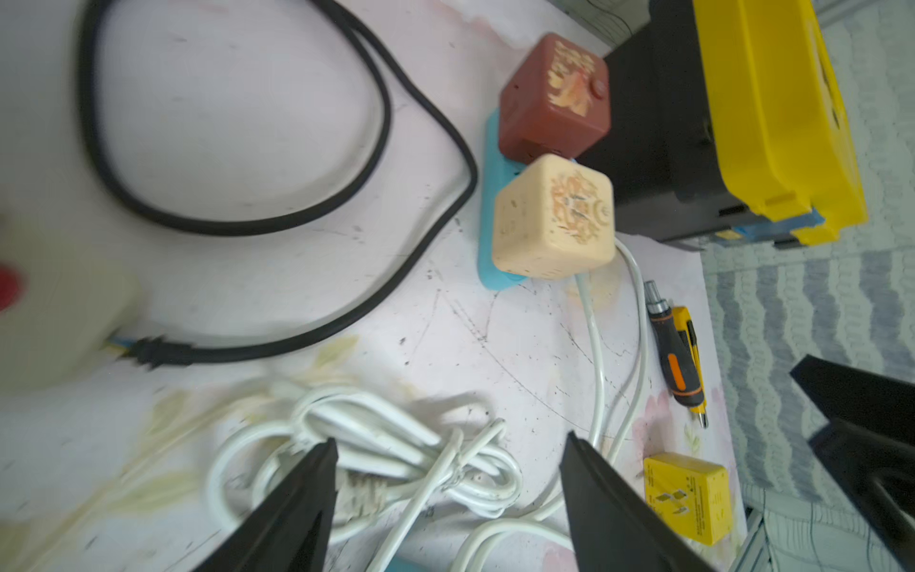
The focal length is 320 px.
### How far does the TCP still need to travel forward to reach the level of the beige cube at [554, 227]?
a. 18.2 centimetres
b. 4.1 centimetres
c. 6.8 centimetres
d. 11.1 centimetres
d. 11.1 centimetres

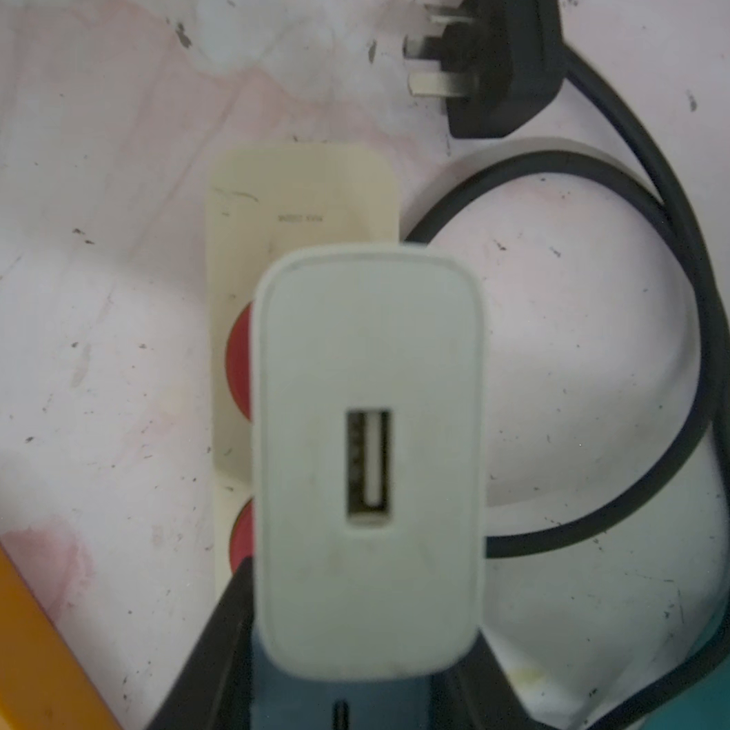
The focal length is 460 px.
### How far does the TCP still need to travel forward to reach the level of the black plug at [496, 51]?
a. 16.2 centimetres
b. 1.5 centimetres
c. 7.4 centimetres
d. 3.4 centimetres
c. 7.4 centimetres

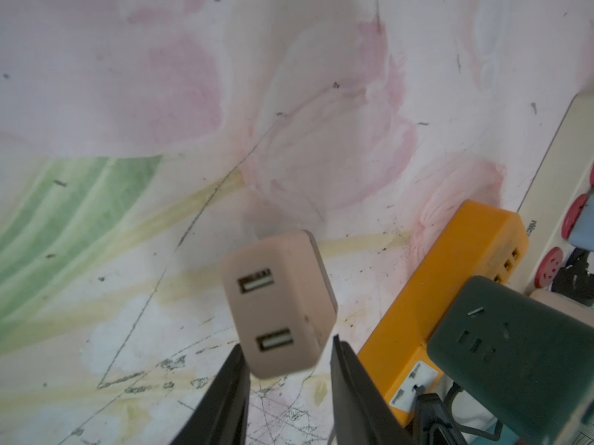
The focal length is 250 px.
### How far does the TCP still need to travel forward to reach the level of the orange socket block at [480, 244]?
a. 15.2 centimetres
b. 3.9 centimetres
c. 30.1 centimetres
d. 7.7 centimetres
d. 7.7 centimetres

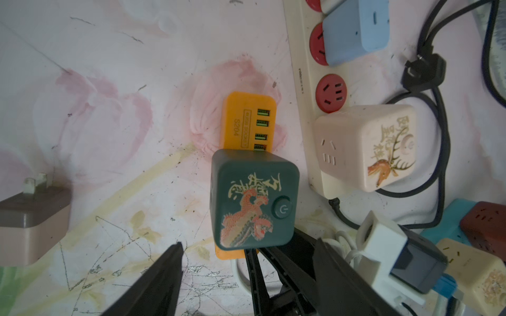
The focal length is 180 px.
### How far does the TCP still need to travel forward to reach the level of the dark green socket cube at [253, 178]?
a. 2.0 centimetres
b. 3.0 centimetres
b. 3.0 centimetres

